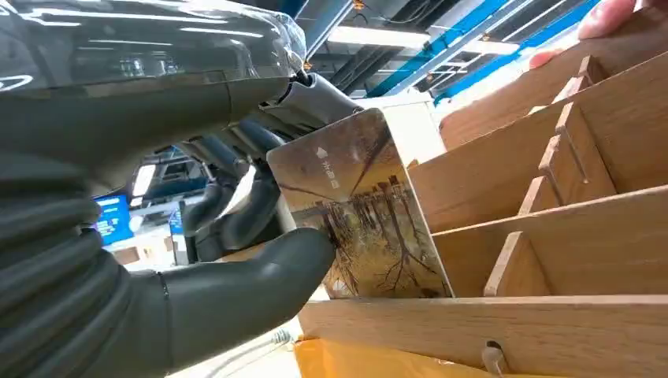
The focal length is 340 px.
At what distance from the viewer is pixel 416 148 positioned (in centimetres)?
51.5

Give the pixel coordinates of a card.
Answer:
(361, 213)
